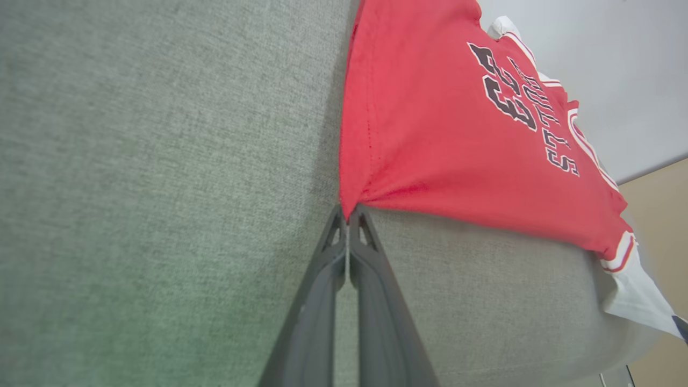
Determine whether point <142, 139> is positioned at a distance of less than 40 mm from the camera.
no
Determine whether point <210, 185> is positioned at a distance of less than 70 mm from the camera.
no
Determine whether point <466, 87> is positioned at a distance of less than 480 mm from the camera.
yes
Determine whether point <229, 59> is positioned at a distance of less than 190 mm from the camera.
yes
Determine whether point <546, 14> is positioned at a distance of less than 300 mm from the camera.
no
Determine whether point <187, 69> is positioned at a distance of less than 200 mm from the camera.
yes
